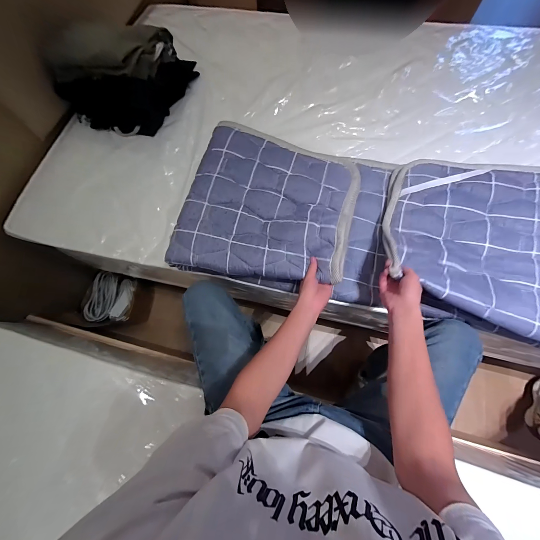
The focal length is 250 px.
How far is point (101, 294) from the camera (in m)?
1.141
